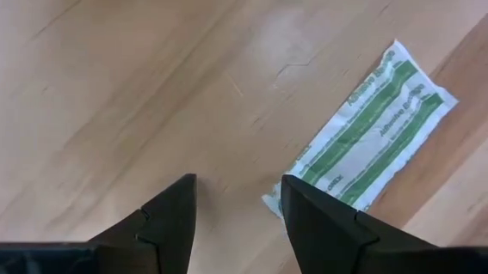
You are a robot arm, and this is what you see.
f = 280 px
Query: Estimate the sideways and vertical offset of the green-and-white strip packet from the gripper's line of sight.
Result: Right 55mm / up 23mm.
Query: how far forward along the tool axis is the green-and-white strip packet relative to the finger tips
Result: About 14mm.
